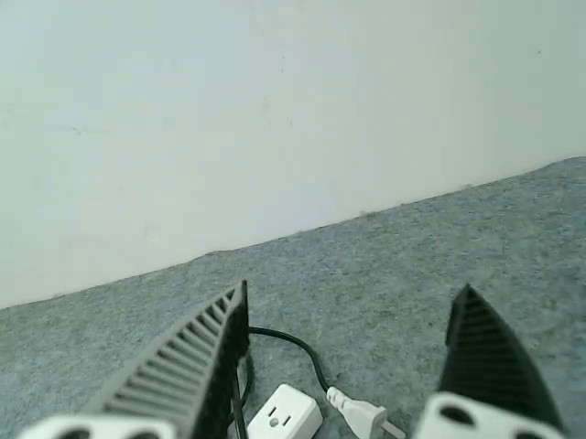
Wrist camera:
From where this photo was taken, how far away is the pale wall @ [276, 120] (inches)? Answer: 16.9 inches
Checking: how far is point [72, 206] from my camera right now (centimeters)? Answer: 45.3 centimeters
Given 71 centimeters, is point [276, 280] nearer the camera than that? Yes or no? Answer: yes
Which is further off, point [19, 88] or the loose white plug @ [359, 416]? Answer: point [19, 88]
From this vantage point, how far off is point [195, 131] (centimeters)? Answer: 42.7 centimeters
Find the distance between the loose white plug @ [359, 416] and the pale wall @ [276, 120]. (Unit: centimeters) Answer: 29.5 centimeters
